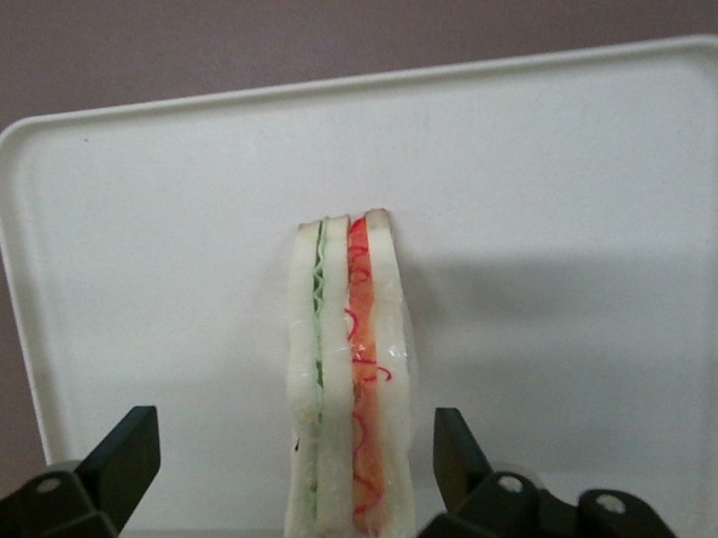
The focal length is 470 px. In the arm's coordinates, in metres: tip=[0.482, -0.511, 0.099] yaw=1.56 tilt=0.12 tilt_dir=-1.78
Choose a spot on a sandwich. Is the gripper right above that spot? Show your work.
Sandwich: pixel (349, 380)
Going straight down, the gripper lands at: (309, 390)
Error right in the picture ≈ 0.015 m
Error up in the picture ≈ 0.003 m
Picture right, in the arm's axes = (cos(yaw), sin(yaw)) = (cos(1.56), sin(1.56)) = (0.011, 1.000)
Picture up, in the arm's axes = (-sin(yaw), cos(yaw)) = (-1.000, 0.011)
Move = error right × picture right + error up × picture up = 0.015 × (0.011, 1.000) + 0.003 × (-1.000, 0.011) = (-0.003, 0.015) m
New position = tip + move = (0.482, -0.511) + (-0.003, 0.015) = (0.479, -0.496) m
Length of the move = √((-0.003)² + 0.015²) = 0.015 m
Lined up (within 0.02 m)? 0.015 < 0.02, so yes
